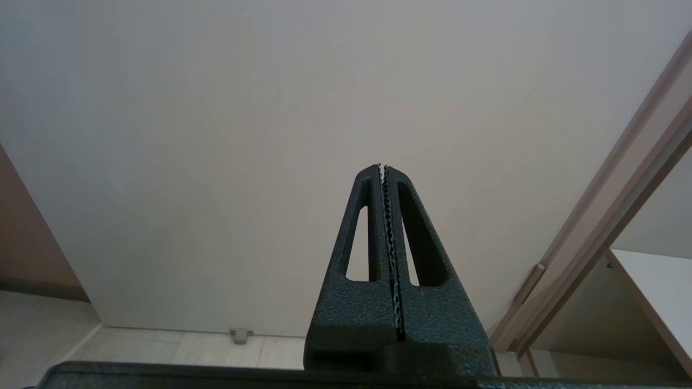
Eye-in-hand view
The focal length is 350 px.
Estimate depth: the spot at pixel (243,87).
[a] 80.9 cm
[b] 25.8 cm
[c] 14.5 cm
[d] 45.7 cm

d

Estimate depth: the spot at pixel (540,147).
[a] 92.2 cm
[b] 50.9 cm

b

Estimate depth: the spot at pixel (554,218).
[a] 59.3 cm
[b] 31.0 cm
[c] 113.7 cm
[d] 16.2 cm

a

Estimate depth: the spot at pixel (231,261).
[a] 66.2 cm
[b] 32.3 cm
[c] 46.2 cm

a

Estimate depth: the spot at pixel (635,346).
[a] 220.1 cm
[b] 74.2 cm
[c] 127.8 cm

b

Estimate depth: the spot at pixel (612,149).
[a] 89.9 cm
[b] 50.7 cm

b

